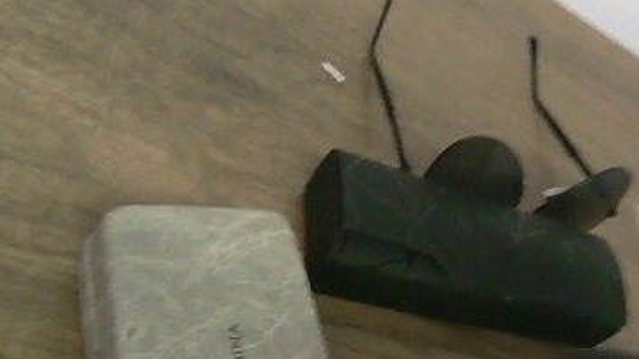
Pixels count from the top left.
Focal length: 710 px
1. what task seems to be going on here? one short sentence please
it may be about handling the sunglasses or the cases, but nothing is being held yet.
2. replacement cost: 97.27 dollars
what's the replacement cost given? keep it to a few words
97.27 dollars
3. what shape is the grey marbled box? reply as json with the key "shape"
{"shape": "rectangle with rounded corners"}
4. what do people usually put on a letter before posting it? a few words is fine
a postage stamp
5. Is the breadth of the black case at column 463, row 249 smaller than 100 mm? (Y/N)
Y
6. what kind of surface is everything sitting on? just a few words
a brown wood-look surface
